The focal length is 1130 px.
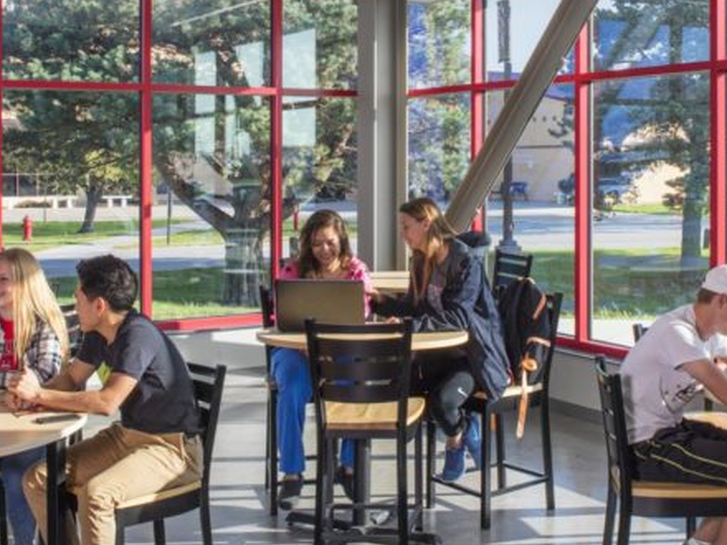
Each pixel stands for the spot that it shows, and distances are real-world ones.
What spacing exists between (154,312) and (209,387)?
4.98 metres

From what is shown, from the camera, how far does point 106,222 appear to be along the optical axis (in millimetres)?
9157

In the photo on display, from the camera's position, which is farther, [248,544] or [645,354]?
[248,544]

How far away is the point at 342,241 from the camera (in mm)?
6327

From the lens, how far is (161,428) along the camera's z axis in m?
4.39

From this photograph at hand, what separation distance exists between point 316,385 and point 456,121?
192 inches

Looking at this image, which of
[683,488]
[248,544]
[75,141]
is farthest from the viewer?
[75,141]

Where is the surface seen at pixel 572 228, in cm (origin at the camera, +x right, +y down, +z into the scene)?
(154, -32, 829)

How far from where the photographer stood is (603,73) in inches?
309

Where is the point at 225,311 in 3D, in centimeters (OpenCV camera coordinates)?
(-116, 33, 965)

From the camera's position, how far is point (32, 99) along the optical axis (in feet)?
28.9

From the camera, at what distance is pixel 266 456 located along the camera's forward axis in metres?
6.37

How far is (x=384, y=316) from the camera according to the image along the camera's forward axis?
6.34 metres

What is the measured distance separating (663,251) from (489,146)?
4.63 ft

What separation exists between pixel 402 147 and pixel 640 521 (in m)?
4.92

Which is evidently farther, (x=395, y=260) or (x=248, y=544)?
(x=395, y=260)

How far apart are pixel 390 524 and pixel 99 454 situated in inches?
63.7

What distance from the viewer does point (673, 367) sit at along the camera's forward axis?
4.35 meters

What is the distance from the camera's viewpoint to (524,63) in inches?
332

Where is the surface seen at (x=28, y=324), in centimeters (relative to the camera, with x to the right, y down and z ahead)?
(-135, 21, 463)

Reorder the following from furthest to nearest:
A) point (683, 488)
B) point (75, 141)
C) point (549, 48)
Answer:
point (75, 141)
point (549, 48)
point (683, 488)

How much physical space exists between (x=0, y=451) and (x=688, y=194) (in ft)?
16.4
